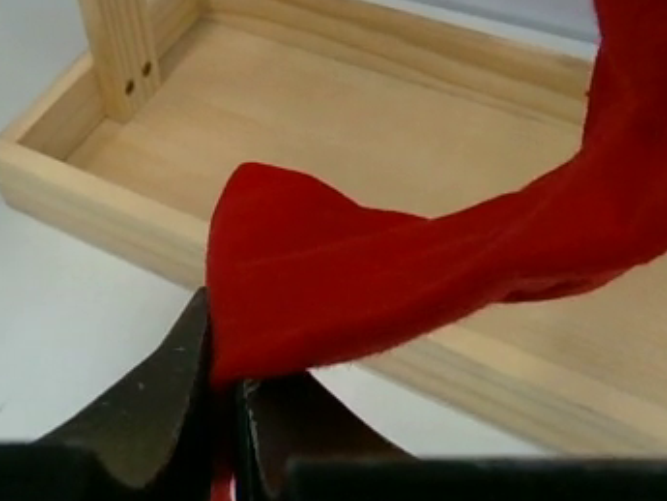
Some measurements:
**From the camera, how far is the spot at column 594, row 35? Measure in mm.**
Somewhere near 613 millimeters.

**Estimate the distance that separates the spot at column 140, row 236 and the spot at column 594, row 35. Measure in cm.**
About 40.2 centimeters, straight-line.

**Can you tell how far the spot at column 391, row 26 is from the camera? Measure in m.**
Looks like 0.517 meters.

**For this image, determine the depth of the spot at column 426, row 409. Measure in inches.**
Its depth is about 15.7 inches.

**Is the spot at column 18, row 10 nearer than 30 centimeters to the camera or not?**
no

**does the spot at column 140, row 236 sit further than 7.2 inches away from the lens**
yes

